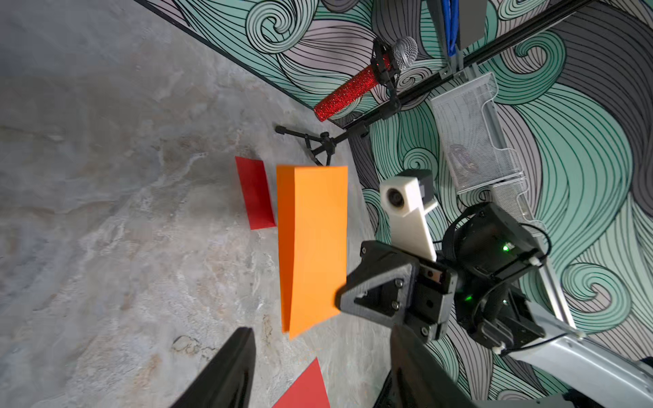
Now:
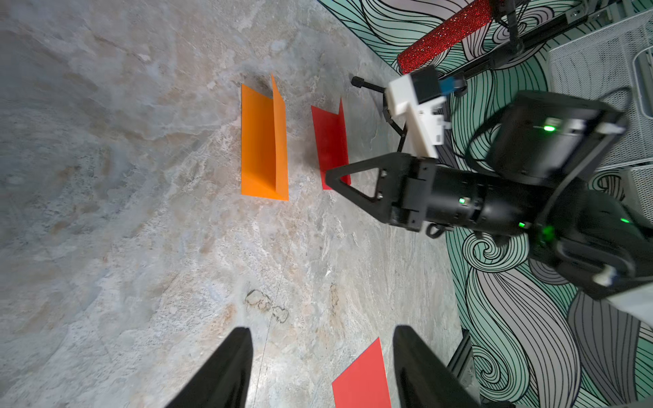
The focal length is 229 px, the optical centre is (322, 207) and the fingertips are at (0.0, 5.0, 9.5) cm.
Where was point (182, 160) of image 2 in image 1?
[99, 226]
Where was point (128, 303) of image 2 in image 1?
[39, 374]
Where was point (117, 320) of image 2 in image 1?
[27, 393]
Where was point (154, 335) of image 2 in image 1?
[69, 400]
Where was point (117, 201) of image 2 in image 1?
[25, 276]
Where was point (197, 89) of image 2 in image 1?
[114, 159]
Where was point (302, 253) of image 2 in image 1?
[231, 292]
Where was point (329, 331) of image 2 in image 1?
[263, 361]
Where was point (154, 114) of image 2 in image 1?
[67, 188]
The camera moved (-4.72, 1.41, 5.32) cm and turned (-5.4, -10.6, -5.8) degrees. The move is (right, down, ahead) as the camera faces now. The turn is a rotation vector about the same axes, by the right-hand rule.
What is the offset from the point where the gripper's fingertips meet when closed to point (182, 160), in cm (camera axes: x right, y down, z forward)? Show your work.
In image 1: (99, 226)
Lens distortion: small, but non-square pixels can throw off triangulation
Depth by eye ~ 20.5 cm
Right of the camera ~ -12.5 cm
Down from the camera ~ -4.0 cm
Offset = (right, down, depth) - fingertips = (-12.5, -4.0, 20.5) - (0.0, 5.0, 9.5) = (-12.5, -9.0, 11.0) cm
Would closing now pinch that exact spot? no
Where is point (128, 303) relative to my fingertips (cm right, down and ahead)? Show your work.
In image 1: (39, 374)
Lens distortion: small
With the camera's turn undone = (39, 374) rotated by (5.4, 10.6, 5.8) degrees = (127, 297)
Shift in y = 297 - 303 = -6 px, too small to triangulate
Depth by eye ~ 16.5 cm
Right of the camera ~ -14.0 cm
Down from the camera ~ 6.4 cm
Offset = (right, down, depth) - fingertips = (-14.0, 6.4, 16.5) - (0.0, 5.0, 9.5) = (-14.0, 1.4, 7.0) cm
Would closing now pinch that exact spot? no
